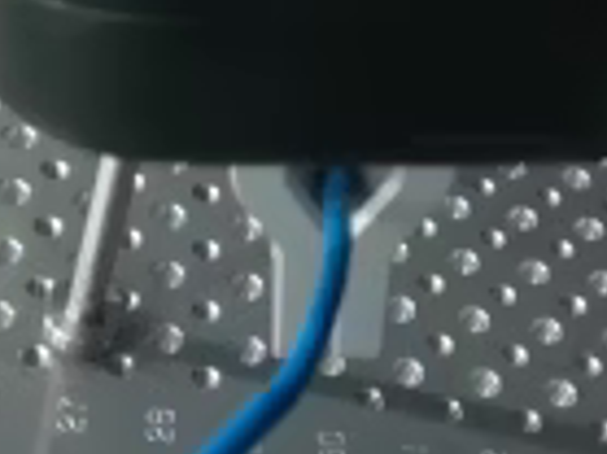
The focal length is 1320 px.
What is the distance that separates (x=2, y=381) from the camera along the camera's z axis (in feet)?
0.95

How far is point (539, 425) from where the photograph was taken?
32.4 centimetres

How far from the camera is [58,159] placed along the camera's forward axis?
0.34m

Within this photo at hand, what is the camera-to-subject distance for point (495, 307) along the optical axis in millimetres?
346

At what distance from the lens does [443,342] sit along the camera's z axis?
336 mm

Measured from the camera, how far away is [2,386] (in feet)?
0.95

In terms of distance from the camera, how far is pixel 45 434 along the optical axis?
0.28 m

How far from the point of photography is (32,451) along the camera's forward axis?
0.916ft
